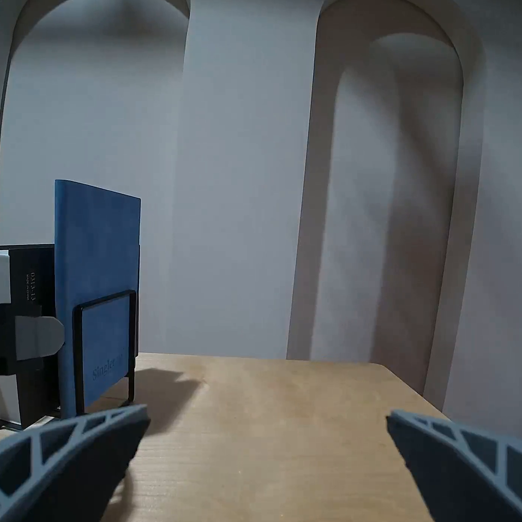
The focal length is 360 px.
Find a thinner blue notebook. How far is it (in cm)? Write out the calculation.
Pixel: (95, 221)
Opposite edges: (97, 187), (97, 398)
Span in the image = 398 - 187 = 211 px
Real span ≈ 20.8 cm
Depth = focal length * real span / span in the image = 360 * 20.8 / 211 = 35.5 cm
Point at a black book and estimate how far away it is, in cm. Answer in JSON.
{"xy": [15, 276], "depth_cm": 25.8}
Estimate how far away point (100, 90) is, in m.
1.402
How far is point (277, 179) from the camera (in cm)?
139.1
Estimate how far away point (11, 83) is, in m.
1.332
